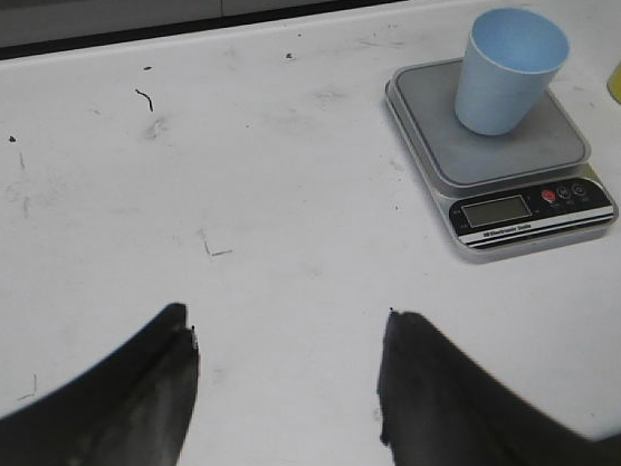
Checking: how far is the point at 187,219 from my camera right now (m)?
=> 0.462 m
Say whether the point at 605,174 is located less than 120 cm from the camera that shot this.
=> yes
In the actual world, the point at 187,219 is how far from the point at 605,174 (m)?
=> 0.382 m
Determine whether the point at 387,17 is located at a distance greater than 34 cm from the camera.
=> yes
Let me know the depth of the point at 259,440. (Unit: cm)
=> 37.1 cm
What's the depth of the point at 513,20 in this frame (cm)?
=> 44.6 cm
